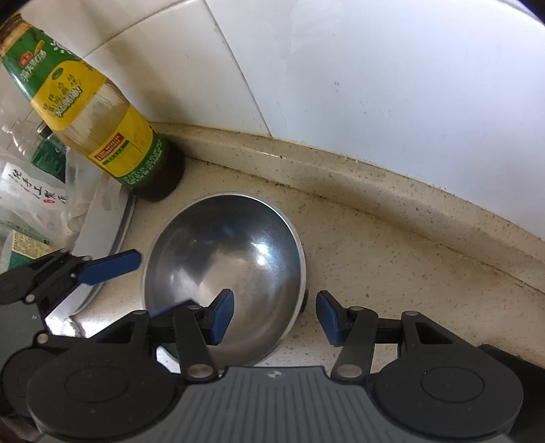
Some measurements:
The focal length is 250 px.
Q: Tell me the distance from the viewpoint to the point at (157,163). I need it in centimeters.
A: Roughly 22.4 cm from the viewpoint.
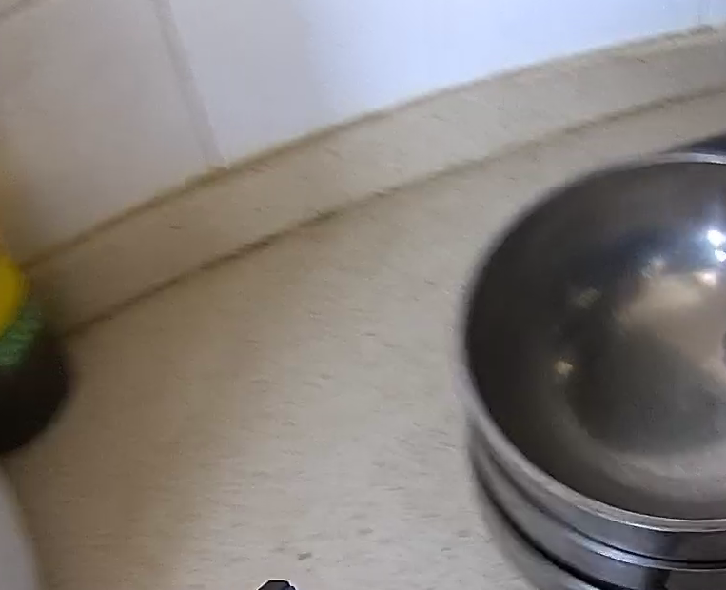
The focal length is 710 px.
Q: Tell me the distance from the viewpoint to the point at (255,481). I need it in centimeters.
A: Roughly 26.2 cm from the viewpoint.
